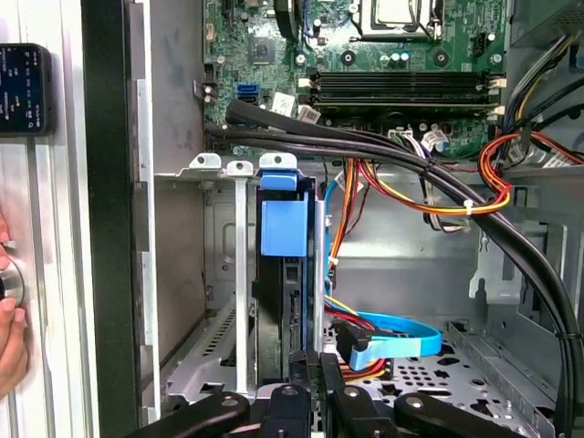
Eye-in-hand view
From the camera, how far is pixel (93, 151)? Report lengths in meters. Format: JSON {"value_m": 0.153}
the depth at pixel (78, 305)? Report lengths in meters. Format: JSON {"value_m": 0.349}
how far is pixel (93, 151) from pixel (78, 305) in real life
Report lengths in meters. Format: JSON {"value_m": 0.256}
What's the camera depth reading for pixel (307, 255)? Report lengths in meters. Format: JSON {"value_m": 0.176}
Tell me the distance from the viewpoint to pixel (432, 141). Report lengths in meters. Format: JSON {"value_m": 0.287}
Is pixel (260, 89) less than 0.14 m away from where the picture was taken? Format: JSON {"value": false}
